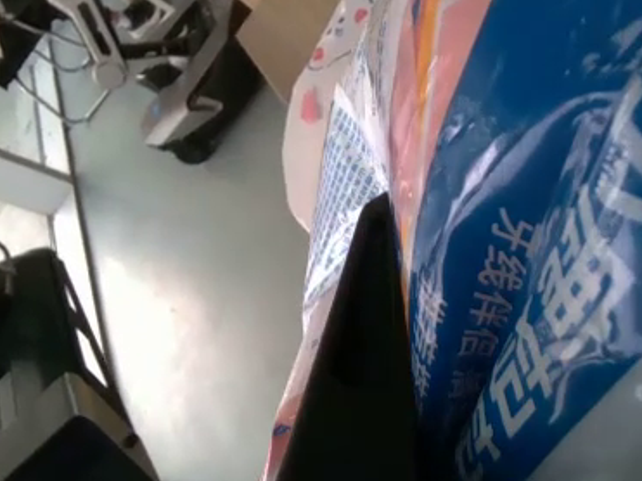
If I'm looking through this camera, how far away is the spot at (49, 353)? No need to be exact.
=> 54 centimetres.
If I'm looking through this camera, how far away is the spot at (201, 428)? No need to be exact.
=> 174 centimetres.
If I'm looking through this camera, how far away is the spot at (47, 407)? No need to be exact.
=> 49 centimetres.
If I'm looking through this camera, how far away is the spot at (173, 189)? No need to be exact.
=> 230 centimetres.
